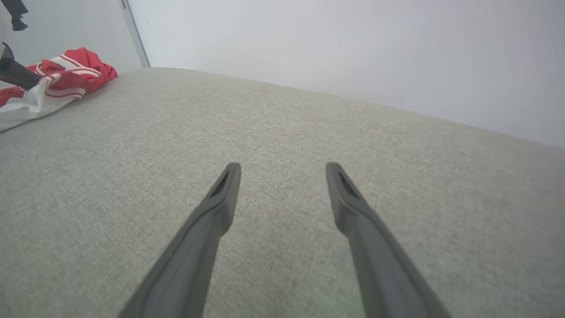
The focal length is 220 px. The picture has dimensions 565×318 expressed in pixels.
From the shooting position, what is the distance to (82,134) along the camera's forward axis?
222 millimetres

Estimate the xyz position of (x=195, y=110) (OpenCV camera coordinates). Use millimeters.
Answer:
(-104, -56, 259)

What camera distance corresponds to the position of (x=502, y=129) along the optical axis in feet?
1.224

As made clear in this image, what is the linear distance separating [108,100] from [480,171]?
43.7cm

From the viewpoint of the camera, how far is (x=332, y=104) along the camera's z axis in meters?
0.283

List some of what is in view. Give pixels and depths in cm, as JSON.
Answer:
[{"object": "slim grey strip", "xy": [133, 35], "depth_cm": 82.3}, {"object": "plain white wall", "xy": [353, 52], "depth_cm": 45.0}]

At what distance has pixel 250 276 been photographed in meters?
0.104

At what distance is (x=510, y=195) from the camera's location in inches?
5.52

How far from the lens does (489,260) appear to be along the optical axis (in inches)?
4.14

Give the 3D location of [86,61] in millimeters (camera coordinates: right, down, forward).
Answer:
(-329, -162, 349)

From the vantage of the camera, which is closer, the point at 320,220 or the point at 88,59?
the point at 320,220

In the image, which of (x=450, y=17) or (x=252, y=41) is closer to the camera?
(x=450, y=17)

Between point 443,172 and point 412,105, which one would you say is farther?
point 412,105

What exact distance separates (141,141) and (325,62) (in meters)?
0.423

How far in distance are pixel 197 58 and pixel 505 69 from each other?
78.7cm

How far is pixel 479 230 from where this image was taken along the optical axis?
0.119m

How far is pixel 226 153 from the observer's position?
0.183 meters

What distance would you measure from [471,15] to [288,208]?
0.436 metres
